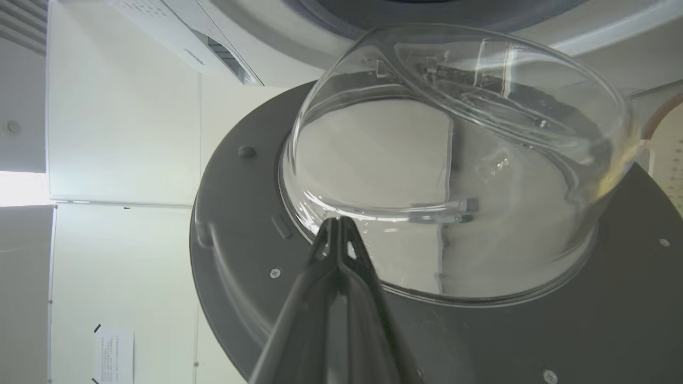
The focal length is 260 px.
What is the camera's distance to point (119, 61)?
3.302ft

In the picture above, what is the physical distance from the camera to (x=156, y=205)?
105.9cm

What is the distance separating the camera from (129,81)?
101.1cm

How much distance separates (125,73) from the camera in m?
1.011
